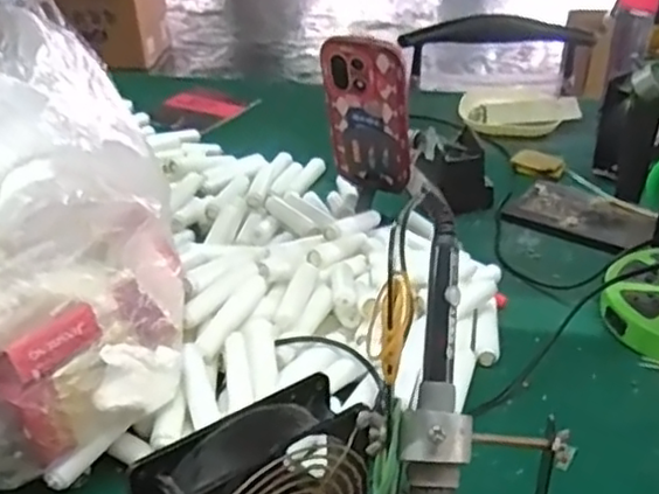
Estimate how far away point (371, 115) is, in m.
0.722
